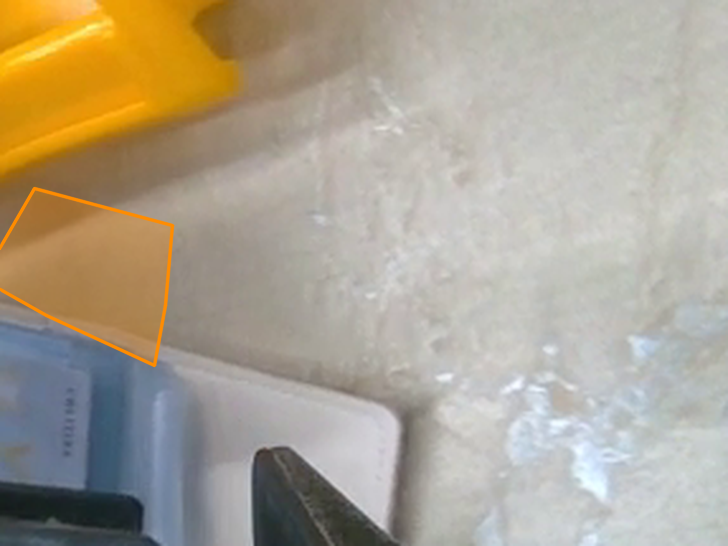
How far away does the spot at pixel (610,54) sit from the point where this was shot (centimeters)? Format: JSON {"value_cm": 21.5}
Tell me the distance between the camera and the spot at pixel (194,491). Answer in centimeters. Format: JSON {"value_cm": 26.6}
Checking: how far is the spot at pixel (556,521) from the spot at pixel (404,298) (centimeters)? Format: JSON {"value_cm": 5.4}
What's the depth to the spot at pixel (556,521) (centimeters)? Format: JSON {"value_cm": 22.9}
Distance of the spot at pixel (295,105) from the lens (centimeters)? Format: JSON {"value_cm": 24.2}
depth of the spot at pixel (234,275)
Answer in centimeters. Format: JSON {"value_cm": 25.3}
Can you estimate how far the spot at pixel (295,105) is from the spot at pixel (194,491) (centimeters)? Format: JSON {"value_cm": 9.6}
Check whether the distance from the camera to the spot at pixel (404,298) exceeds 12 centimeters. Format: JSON {"value": true}
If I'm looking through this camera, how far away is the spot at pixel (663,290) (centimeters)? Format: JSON {"value_cm": 21.5}
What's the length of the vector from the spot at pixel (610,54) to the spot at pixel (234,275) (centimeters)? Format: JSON {"value_cm": 9.1}
